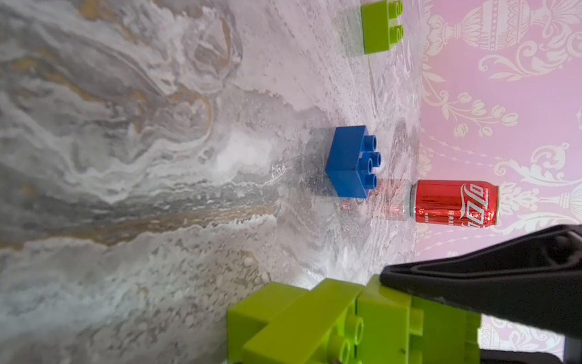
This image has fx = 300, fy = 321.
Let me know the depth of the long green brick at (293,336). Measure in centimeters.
About 9 cm
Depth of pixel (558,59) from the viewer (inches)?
About 20 in
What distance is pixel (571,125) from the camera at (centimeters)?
About 51 cm
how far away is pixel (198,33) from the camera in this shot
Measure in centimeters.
About 10 cm
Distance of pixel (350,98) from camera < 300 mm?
Yep
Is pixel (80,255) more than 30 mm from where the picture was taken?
Yep
